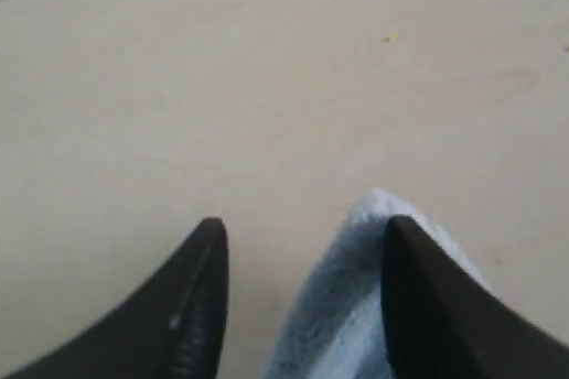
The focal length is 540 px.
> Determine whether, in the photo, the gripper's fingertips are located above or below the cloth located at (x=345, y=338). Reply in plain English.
The gripper's fingertips appear above the cloth located at (x=345, y=338) in the photo.
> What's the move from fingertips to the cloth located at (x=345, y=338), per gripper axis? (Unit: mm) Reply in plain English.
Looks like 9 mm to the right, 21 mm down and 3 mm back.
